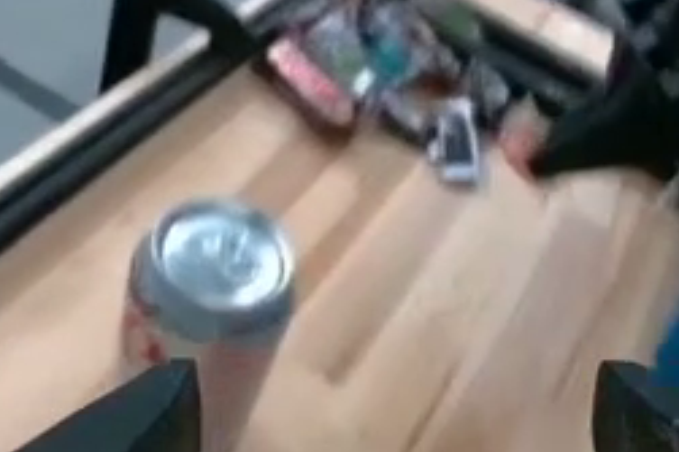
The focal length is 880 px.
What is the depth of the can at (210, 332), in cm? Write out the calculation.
Physical size ≈ 5.9 cm
Opposite edges: (127, 297), (272, 358)
Size in pixels = sqrt((272 - 127)^2 + (358 - 297)^2) = 157 px
Distance from the camera = focal length * physical size / size in pixels = 880 * 5.9 / 157 = 33.1 cm
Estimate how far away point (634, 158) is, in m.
0.418
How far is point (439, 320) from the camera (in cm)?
51.0
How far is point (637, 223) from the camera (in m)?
0.629
